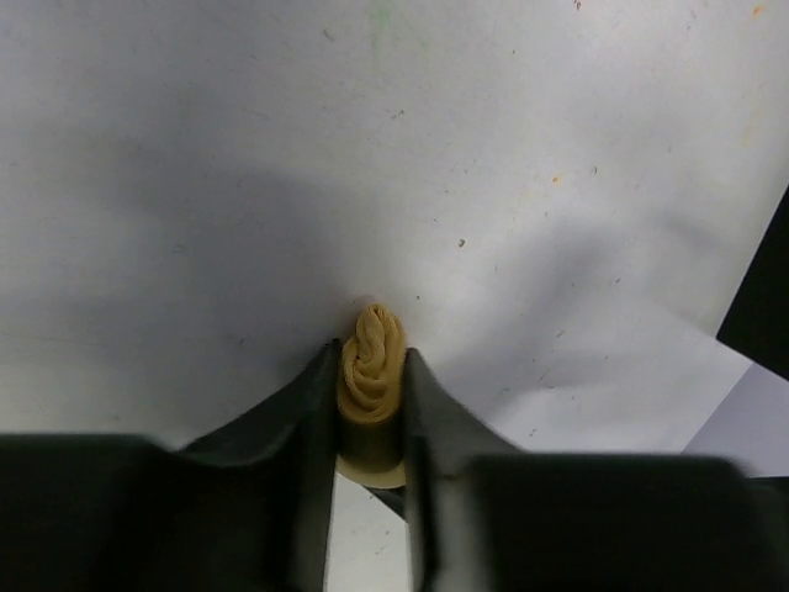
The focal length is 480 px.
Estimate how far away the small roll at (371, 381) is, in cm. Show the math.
Actual size ≈ 5.3 cm
Edge pixels: (371, 305), (371, 486)
Size in the image = 486 − 305 = 181 px
Distance = focal length × actual size / size in the image = 480 × 5.3 / 181 = 14.1 cm
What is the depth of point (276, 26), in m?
0.094
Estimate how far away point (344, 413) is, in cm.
12.7
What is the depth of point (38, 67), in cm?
7.8
